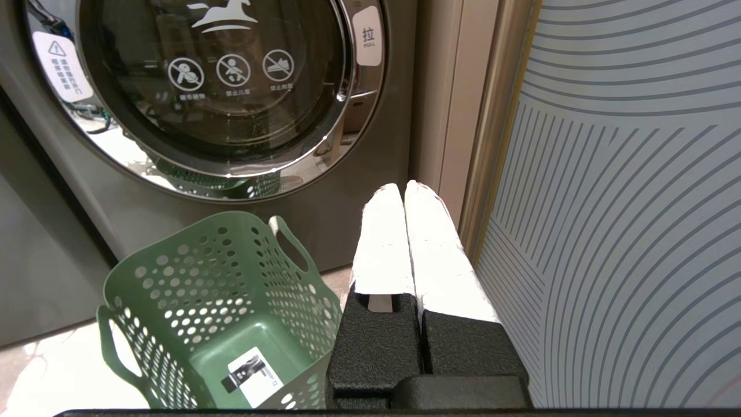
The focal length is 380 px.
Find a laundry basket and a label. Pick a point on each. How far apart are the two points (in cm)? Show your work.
Laundry basket: at (224, 316), depth ≈ 82.4 cm
Label: at (55, 50), depth ≈ 52.4 cm
Offset across the image ≈ 47.2 cm
Depth offset = 82.4 − 52.4 = 30.0 cm
Total distance = √(offset across the image² + depth offset²) = √(47.2² + 30.0²) = 55.9 cm
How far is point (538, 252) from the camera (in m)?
0.42
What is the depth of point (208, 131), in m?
0.66
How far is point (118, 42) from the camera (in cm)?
54.3
